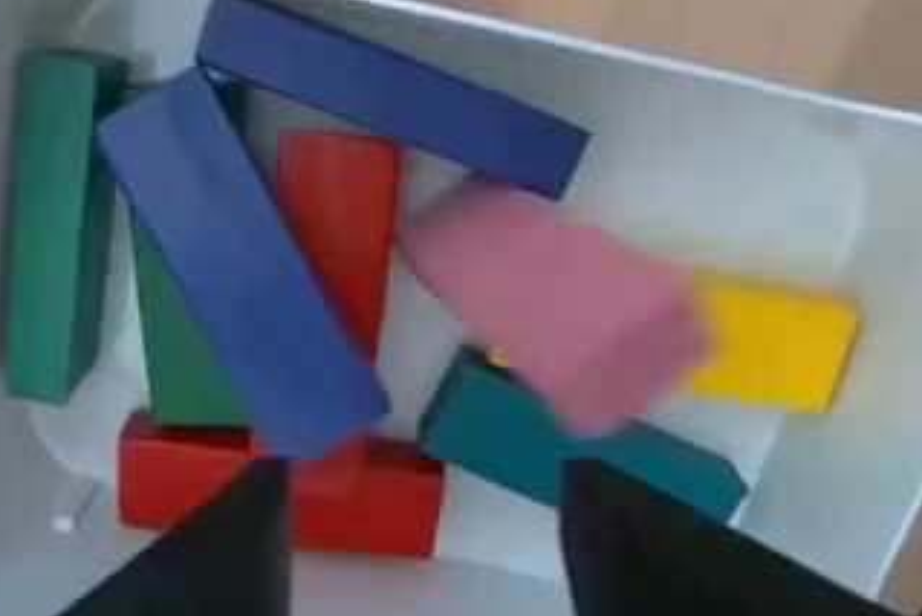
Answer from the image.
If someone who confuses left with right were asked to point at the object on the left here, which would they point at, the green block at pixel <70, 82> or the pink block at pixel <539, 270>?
the pink block

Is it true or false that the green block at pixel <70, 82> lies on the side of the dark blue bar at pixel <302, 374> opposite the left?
false

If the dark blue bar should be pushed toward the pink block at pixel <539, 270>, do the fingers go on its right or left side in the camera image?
left

